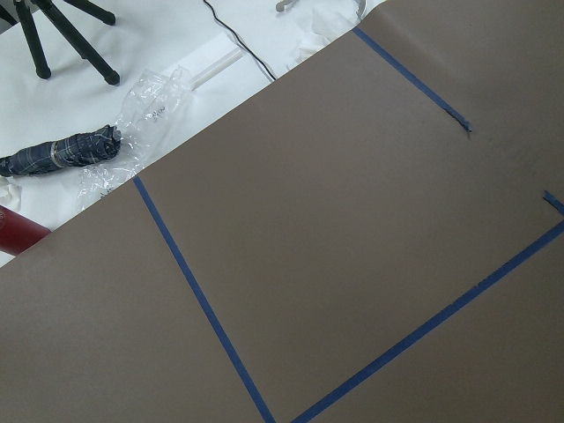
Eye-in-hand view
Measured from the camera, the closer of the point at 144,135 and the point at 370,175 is the point at 370,175.
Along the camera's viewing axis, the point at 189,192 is 22.8 inches out.
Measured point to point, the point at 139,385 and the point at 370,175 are 15.1 inches apart.
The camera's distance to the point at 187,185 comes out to 23.0 inches.
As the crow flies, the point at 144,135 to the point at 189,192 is 9.4 inches.
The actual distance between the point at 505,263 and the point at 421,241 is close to 3.6 inches.
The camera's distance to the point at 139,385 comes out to 19.2 inches.
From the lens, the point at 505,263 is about 17.9 inches away.
